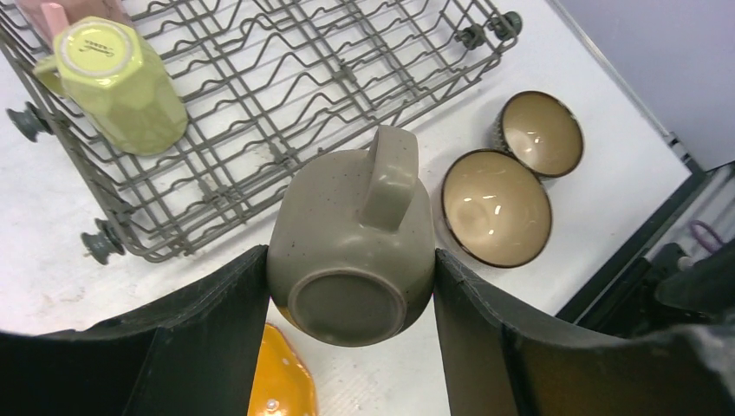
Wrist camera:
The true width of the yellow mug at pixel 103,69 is 76 mm.
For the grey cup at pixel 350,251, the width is 58 mm.
